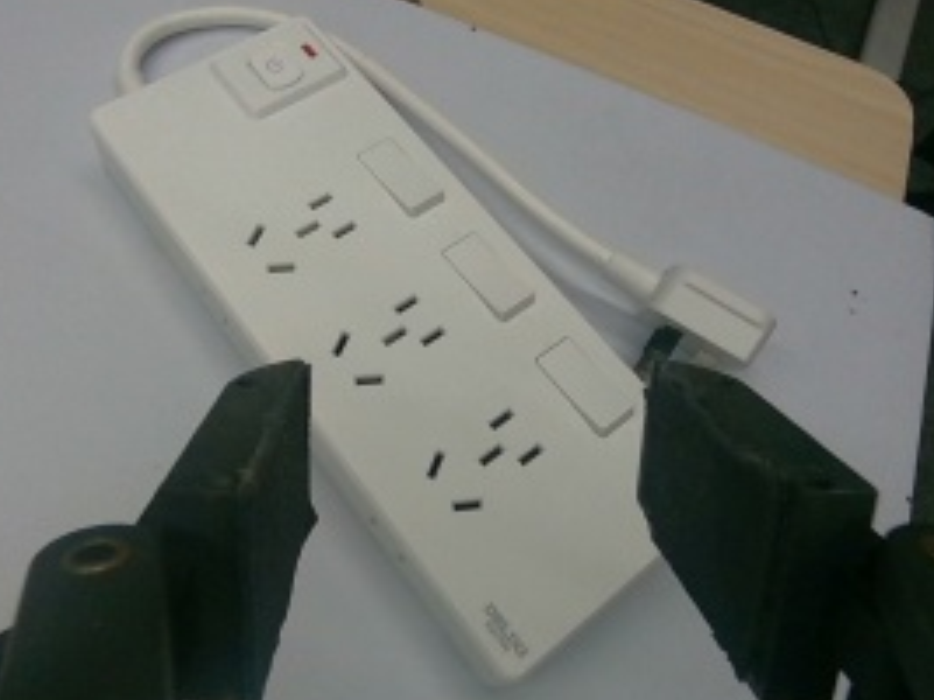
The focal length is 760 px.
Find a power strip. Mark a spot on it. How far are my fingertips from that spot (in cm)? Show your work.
Where the fingertips would meet: at (468, 417), depth ~ 11.2 cm
Power strip: at (404, 323), depth ~ 22.2 cm
Ahead = object depth - fingertip depth = 22.2 - 11.2 = 11.0 cm
Right of the fingertips ~ -1.0 cm
Down from the fingertips ~ -2.1 cm
Straight-line distance = sqrt(ahead**2 + right**2 + down**2) = sqrt(11.0**2 + (-1.0)**2 + (-2.1)**2) = 11.2 cm
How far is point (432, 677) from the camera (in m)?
0.21
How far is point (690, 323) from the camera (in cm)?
22.5
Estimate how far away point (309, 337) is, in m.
0.22
